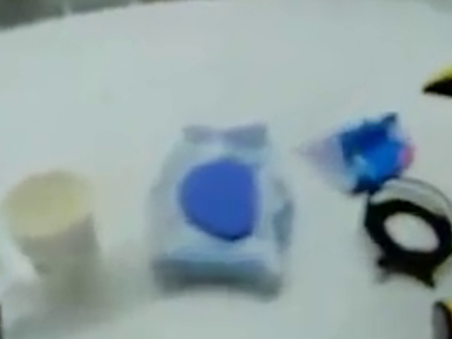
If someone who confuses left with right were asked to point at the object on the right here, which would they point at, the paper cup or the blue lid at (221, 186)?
the paper cup
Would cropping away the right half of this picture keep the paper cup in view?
yes
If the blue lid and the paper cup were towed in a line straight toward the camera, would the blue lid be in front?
no
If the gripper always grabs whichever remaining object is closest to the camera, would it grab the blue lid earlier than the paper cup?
no
